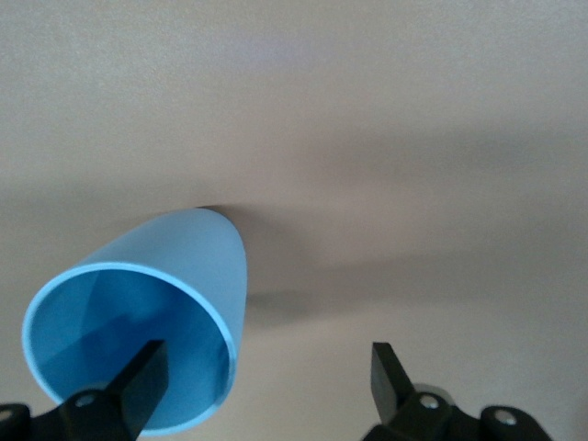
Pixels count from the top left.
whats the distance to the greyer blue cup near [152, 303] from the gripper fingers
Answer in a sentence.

The straight-line distance between the gripper tips and the greyer blue cup near [152, 303] is 8.2 centimetres.

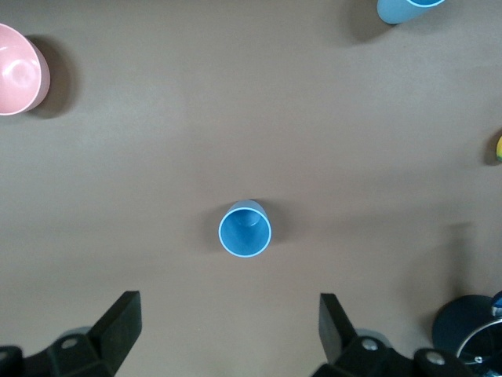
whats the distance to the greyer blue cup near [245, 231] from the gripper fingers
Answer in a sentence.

The straight-line distance between the gripper tips and the greyer blue cup near [245, 231] is 36.8 centimetres.

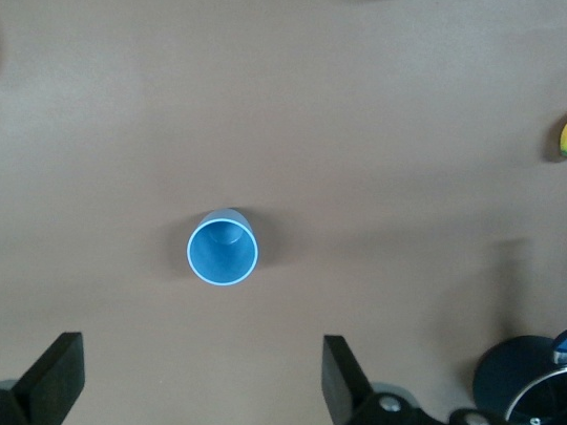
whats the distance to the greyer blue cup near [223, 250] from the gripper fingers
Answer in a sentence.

The straight-line distance between the gripper tips and the greyer blue cup near [223, 250] is 36.8 centimetres.

